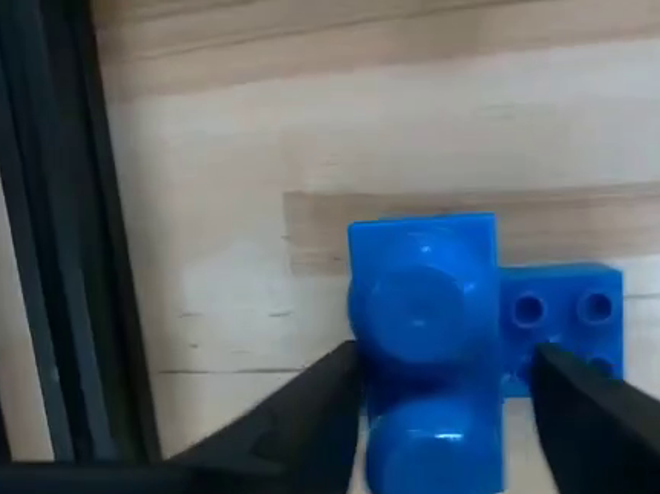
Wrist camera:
If this photo were printed on thin paper and held up to a light, would the smaller blue block at (x=564, y=314) look to the left or right of the large blue block at (x=426, y=360) when seen from the back? -> Left
If the smaller blue block at (x=564, y=314) were dragged vertically to the bottom of the photo, would the bottom-left quarter contain it? -> No
Would the black frame rail at (x=51, y=230) be on the right or left hand side of a person facing the camera head-on? -> Right
If the large blue block at (x=426, y=360) is struck on the side facing toward the black frame rail at (x=51, y=230), which way does it get knocked from the camera's view, right or left? -> Right
